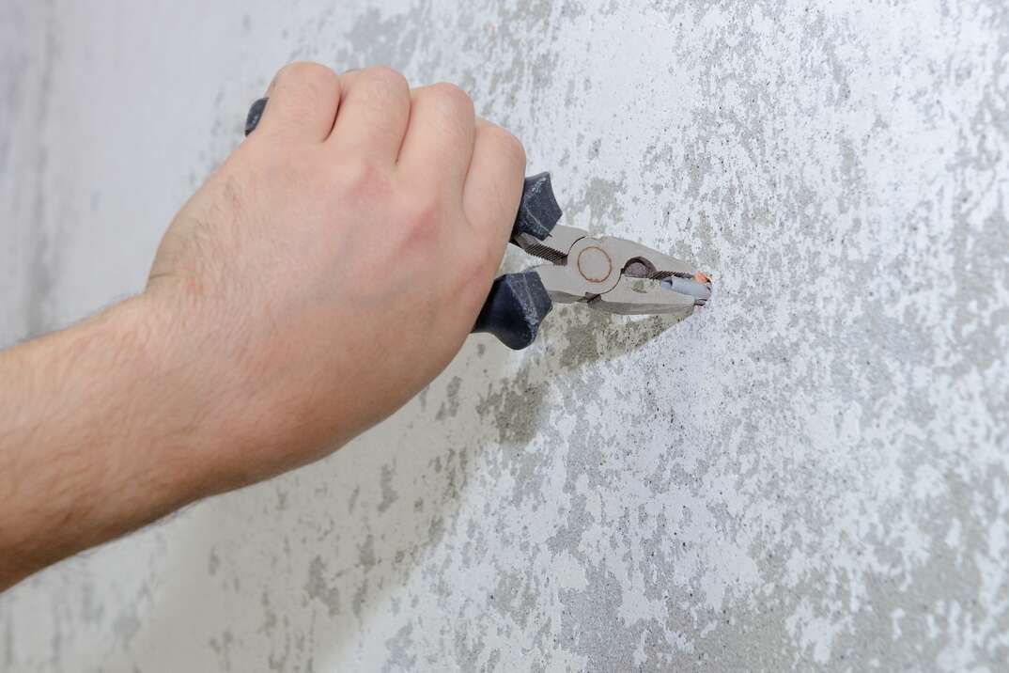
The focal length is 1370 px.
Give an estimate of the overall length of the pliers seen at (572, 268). Roughly 16.5 centimeters.
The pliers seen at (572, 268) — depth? The depth is 46.4 centimeters.
